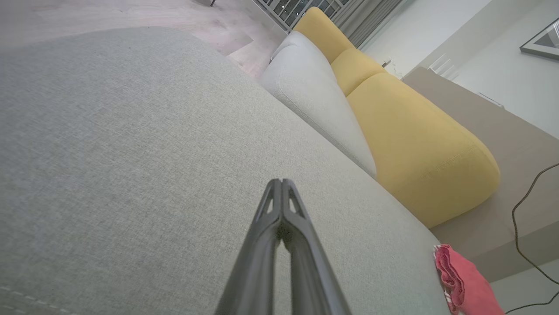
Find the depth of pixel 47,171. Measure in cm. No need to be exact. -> 14 cm
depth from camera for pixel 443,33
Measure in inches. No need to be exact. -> 68 in
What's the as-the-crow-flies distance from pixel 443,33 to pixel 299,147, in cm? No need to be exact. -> 214 cm
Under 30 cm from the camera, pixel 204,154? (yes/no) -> yes
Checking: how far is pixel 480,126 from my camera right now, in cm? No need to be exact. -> 102 cm
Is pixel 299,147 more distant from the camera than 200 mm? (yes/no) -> yes
